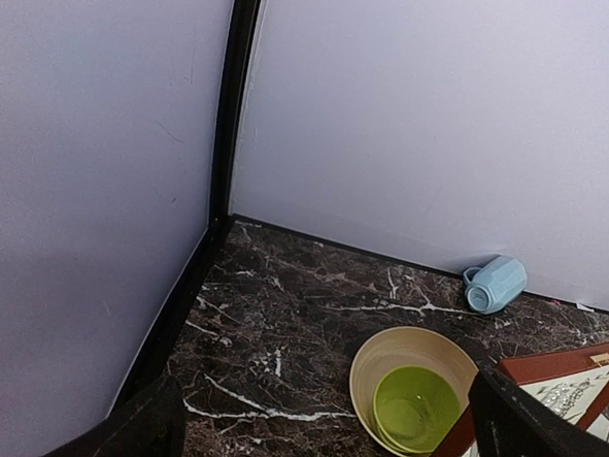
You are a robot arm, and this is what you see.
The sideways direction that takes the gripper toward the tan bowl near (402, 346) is right.
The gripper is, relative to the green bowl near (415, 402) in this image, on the left.
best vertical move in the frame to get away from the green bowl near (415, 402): up
